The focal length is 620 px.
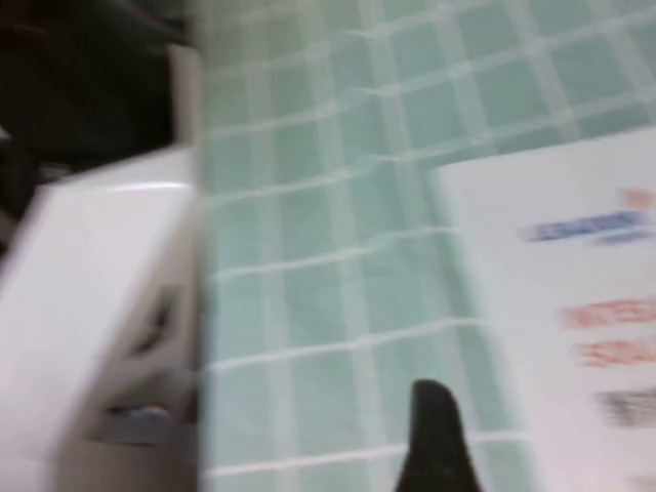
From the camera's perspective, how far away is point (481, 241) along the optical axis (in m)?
0.303

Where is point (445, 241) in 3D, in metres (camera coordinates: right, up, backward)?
(0.068, 0.007, -0.336)

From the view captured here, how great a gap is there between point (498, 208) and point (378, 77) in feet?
0.503

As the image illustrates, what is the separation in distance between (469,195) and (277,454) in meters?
0.164

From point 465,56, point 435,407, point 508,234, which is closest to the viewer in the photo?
point 435,407

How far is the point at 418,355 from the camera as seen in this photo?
309mm

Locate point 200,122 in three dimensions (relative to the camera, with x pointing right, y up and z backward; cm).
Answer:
(-8.8, 9.6, -45.3)

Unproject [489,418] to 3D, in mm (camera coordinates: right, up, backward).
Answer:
(76, -75, -282)

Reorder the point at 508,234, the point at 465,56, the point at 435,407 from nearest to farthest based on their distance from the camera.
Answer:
the point at 435,407 < the point at 508,234 < the point at 465,56

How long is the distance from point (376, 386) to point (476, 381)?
49mm

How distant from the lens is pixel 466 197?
321mm

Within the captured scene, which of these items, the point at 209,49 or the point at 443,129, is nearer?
the point at 443,129

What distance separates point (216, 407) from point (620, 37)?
315 mm

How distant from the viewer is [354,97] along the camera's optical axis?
415mm

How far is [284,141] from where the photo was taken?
0.416 meters

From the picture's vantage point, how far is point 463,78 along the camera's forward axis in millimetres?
391

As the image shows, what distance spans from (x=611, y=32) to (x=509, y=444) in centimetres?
25.3

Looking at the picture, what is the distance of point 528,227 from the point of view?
0.292 m

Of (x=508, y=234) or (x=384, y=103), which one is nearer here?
(x=508, y=234)

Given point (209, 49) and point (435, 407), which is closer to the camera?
point (435, 407)

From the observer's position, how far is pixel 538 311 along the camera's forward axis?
10.30 inches

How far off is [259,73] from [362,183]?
0.467ft

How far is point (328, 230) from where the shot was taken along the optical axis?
368 millimetres
